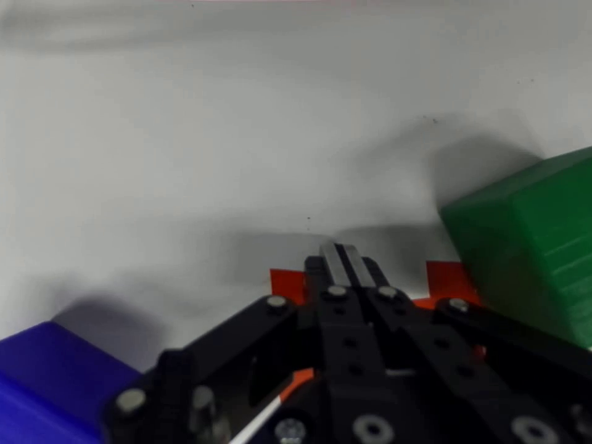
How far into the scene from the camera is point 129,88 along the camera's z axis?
0.558 ft

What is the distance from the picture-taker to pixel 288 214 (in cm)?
17.3

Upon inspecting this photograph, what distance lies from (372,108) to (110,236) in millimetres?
120

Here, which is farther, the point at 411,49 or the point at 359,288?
the point at 411,49

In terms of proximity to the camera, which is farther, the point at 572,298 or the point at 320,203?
the point at 320,203

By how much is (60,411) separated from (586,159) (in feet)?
0.558

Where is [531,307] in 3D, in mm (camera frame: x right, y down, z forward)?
(73, 27, 140)

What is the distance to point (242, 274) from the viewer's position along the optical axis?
17.1 centimetres

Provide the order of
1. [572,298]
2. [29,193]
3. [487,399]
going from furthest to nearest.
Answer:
[29,193] → [572,298] → [487,399]

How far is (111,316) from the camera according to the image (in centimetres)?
16.6

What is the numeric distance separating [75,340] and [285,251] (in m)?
0.091

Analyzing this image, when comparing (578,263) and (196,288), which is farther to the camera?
(196,288)

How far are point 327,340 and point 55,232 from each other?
0.421 feet

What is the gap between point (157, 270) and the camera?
0.552 ft

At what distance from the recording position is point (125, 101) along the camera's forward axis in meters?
0.170

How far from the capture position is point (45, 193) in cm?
16.6

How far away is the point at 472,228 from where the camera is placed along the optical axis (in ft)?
0.509

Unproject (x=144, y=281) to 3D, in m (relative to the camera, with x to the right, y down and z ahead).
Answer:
(-0.062, 0.024, 0.168)

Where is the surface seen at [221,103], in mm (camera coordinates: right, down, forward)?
(-31, -49, 173)

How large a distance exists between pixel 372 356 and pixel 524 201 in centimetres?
7.1

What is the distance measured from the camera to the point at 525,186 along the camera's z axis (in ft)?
0.431

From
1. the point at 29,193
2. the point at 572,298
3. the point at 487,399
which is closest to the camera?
the point at 487,399
